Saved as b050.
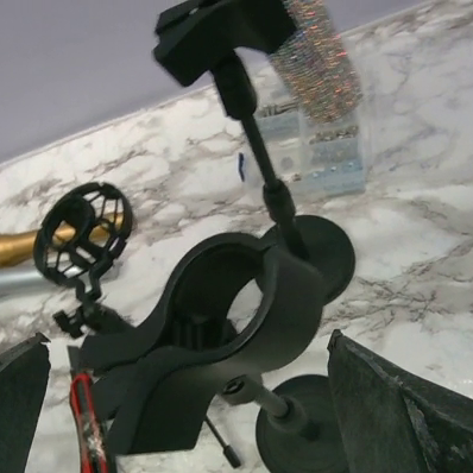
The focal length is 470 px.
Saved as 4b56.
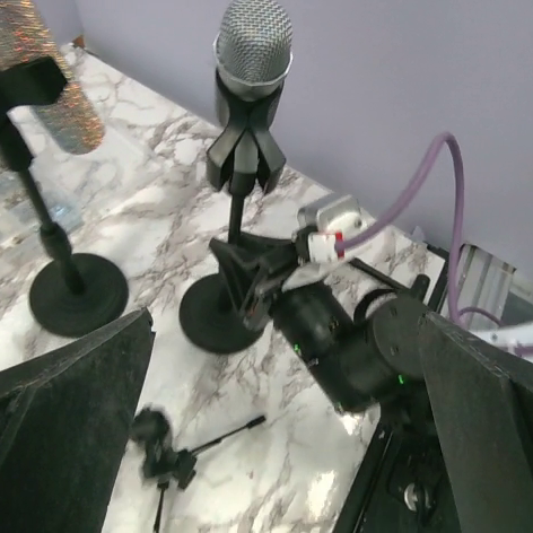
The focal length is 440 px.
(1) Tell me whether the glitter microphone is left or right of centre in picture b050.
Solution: right
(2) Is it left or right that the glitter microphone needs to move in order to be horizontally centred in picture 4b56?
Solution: right
